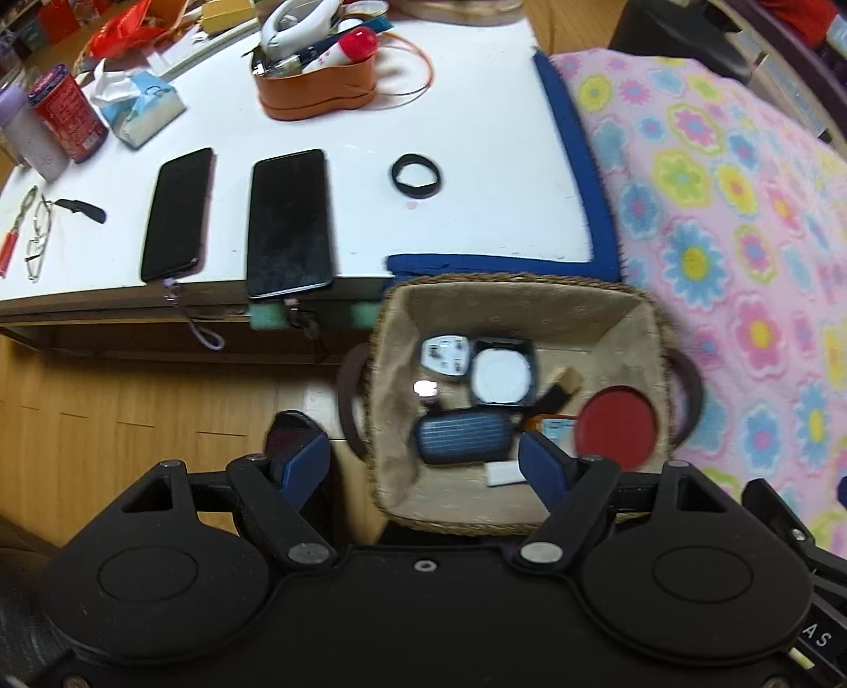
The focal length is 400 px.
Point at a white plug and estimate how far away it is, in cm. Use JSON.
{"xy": [445, 358], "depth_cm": 34.1}
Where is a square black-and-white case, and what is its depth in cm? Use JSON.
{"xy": [501, 377], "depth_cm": 35.3}
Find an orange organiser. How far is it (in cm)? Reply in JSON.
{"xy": [318, 80], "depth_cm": 33.4}
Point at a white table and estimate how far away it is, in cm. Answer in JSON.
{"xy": [477, 106], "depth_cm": 39.2}
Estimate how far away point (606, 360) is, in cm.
34.6
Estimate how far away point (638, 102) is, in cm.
32.4
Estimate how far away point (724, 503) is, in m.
0.064
